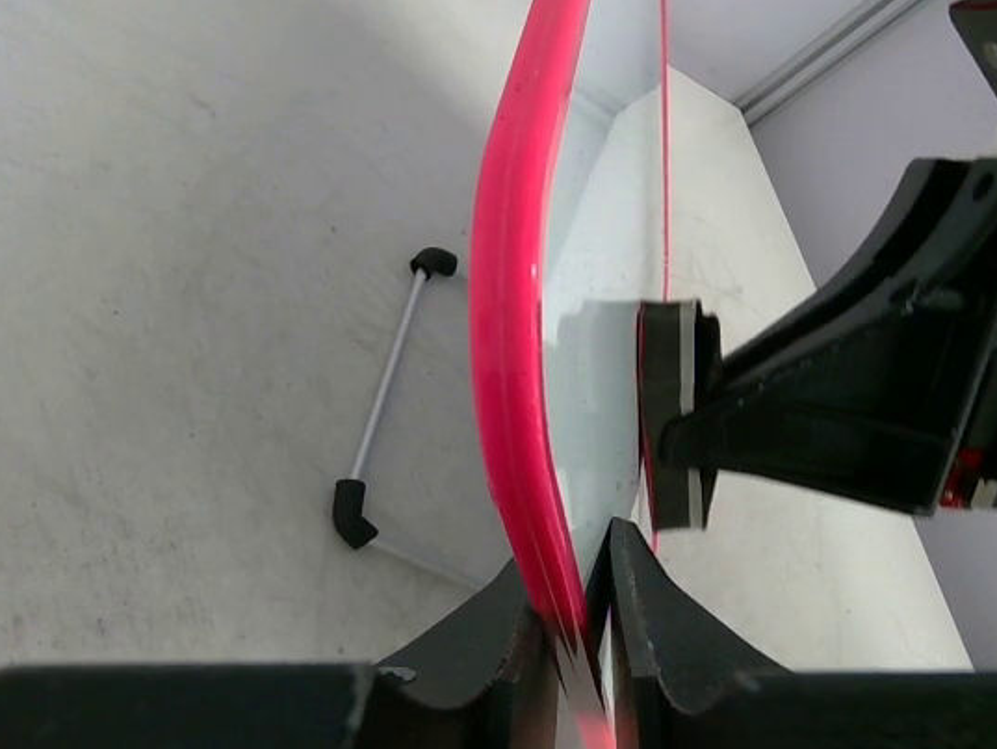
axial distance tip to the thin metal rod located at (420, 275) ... 20.1 centimeters
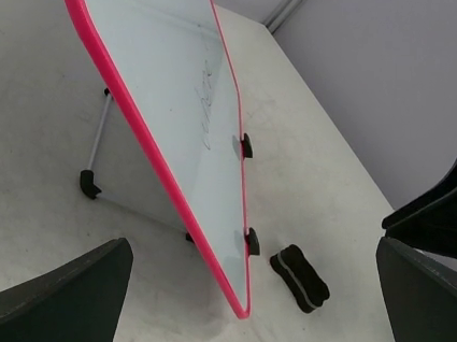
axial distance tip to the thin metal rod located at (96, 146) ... 19.8 centimeters
